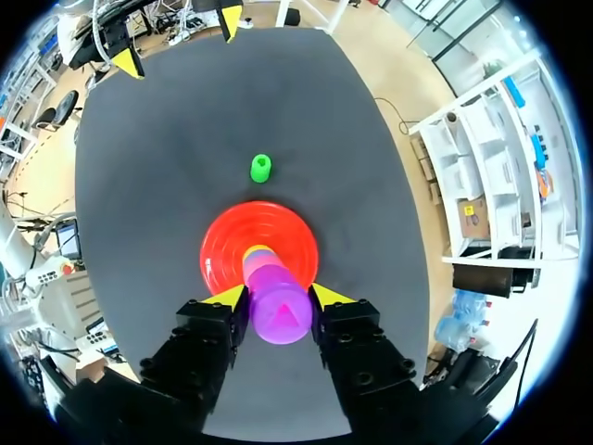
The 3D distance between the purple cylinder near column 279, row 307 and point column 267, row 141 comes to 10.8 in.
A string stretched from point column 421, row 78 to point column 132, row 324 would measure 108.9 in.
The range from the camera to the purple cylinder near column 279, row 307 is 3.1 in.
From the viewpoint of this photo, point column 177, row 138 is 10.8 in away.
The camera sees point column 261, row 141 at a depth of 11.8 in.
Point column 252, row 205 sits 10.5 in from the camera.
